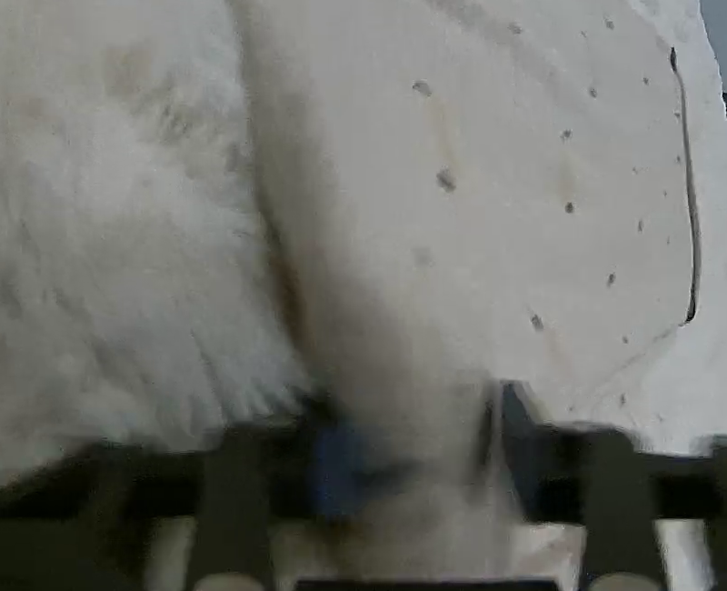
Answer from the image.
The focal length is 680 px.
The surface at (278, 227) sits 5.8 inches from the camera.
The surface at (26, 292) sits 4.1 inches from the camera.
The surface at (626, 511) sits 2.9 inches from the camera.
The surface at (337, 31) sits 6.5 inches from the camera.
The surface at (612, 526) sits 2.8 inches from the camera.
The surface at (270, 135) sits 5.8 inches from the camera.
